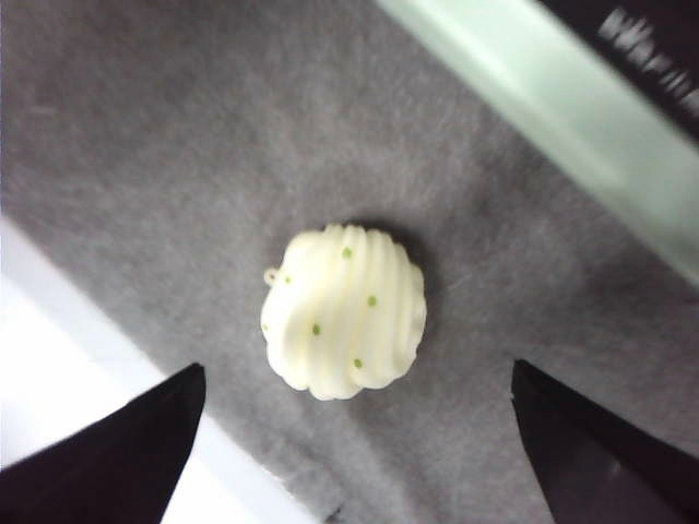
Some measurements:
Prompt: Gripper-frame vertical error to the ridged bun? Give it in metres.
Response: 0.004 up

Prompt: How far should the end effector advance along its axis to be level with the ridged bun? Give it in metres.
Response: 0.030

Prompt: How far apart sideways are the gripper tips and the ridged bun, and in what direction? Give it in metres.
Response: 0.005 to the left

